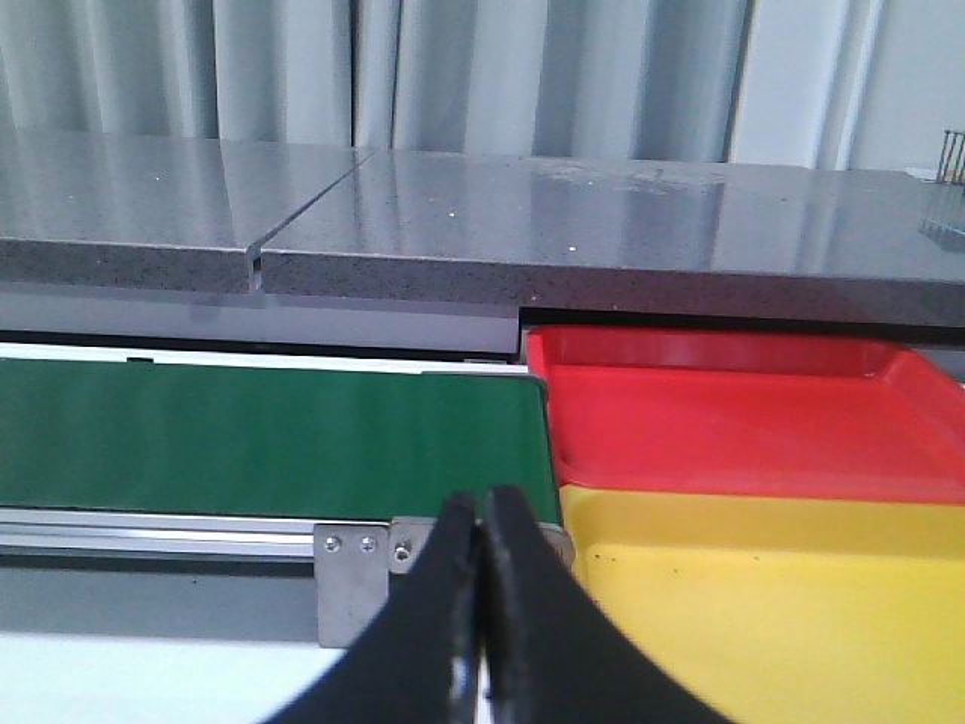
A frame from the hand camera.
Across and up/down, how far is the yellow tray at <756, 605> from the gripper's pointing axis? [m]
0.136 m right, 0.186 m down
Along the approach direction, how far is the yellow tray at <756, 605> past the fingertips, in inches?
8.3 in
